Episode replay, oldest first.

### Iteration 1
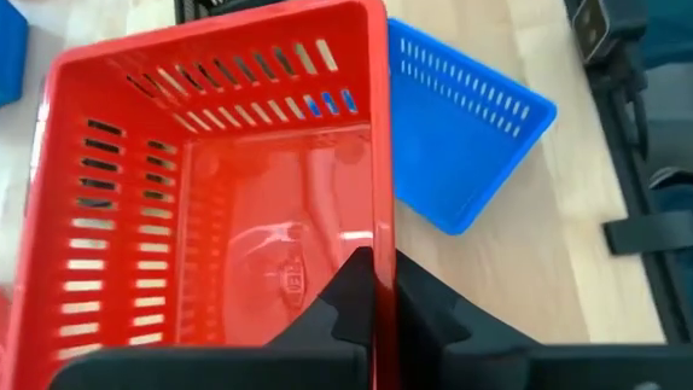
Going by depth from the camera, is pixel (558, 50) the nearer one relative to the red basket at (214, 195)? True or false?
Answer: false

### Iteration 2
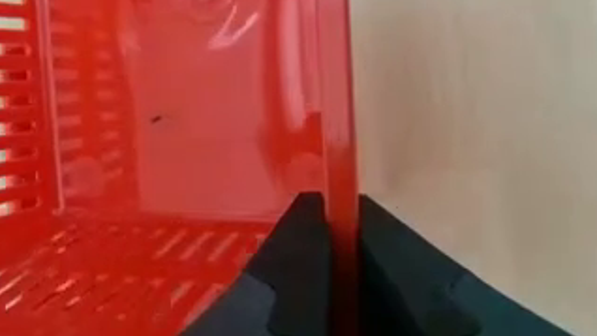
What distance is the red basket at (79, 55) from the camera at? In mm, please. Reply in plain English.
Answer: 170 millimeters.
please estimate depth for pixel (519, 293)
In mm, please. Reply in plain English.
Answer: About 256 millimeters from the camera.
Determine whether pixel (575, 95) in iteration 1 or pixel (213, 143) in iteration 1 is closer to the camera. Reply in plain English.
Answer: Pixel (213, 143) in iteration 1 is closer.
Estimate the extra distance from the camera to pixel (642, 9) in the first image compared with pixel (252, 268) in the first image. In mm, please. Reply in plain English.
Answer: About 119 millimeters.
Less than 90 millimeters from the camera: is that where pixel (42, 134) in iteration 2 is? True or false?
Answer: false
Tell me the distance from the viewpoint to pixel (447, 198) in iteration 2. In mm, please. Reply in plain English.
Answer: 262 millimeters from the camera.
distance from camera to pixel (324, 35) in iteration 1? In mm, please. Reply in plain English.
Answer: That's 121 millimeters.
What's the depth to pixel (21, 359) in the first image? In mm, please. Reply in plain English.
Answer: I'd say 115 millimeters.
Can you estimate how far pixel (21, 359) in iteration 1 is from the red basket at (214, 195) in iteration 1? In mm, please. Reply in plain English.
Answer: I'd say 84 millimeters.
